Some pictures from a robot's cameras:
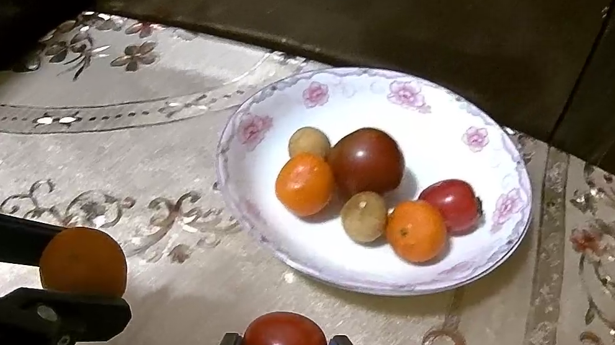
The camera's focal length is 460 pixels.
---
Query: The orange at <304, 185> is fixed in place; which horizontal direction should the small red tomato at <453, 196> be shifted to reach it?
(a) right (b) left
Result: b
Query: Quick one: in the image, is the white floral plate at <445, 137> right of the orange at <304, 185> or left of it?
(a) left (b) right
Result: b
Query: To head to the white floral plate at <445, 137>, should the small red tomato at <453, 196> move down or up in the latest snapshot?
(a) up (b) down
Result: a
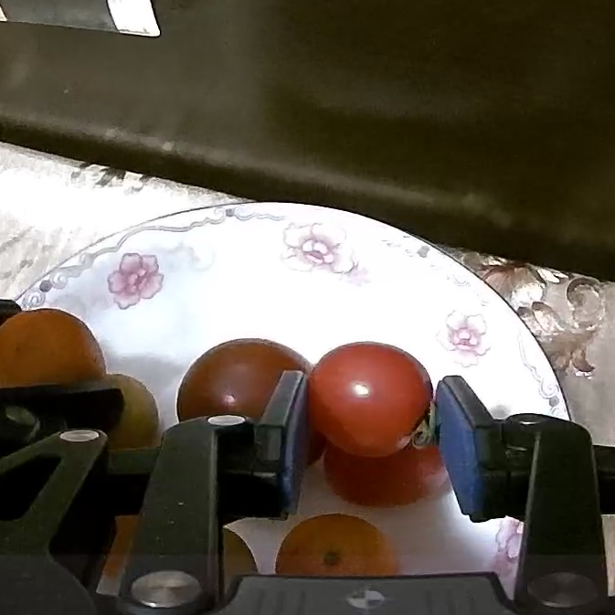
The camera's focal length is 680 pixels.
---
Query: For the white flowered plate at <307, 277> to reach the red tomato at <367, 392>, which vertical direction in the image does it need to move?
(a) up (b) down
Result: b
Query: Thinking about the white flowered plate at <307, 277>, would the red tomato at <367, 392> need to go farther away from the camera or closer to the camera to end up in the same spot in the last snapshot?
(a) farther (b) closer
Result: a
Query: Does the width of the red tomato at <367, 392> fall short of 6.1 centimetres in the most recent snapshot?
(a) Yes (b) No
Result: a
